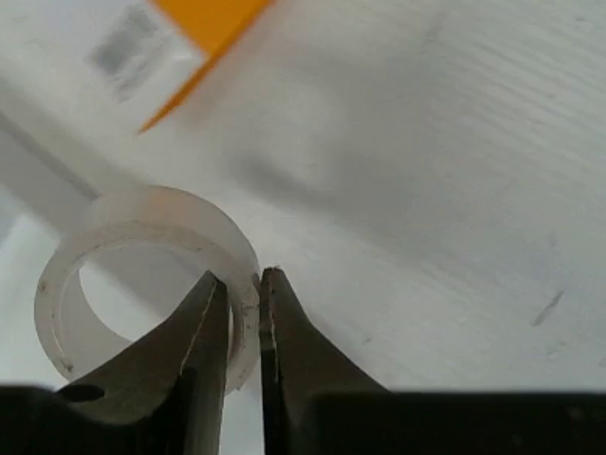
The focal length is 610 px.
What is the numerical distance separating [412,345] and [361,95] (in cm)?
9.6

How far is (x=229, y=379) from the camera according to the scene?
5.74 inches

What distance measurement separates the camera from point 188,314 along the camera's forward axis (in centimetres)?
10.9

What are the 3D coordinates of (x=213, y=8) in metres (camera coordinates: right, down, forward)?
(-0.031, -0.075, 0.205)

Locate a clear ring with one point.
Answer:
(145, 211)

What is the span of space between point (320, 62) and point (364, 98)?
2.0 cm

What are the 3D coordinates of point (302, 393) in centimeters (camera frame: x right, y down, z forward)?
(0.0, 2.0, 7.5)

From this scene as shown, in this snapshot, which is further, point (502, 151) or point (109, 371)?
point (502, 151)

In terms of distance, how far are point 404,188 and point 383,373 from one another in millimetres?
73

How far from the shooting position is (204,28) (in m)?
0.21

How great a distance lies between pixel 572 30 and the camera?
0.20 m

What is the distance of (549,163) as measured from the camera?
0.695ft

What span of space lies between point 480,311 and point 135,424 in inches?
7.60

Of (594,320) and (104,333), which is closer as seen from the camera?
(104,333)

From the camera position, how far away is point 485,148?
0.701 feet

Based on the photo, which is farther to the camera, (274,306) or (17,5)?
(17,5)

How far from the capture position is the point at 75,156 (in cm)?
23.2

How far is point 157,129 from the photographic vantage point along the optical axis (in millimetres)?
229
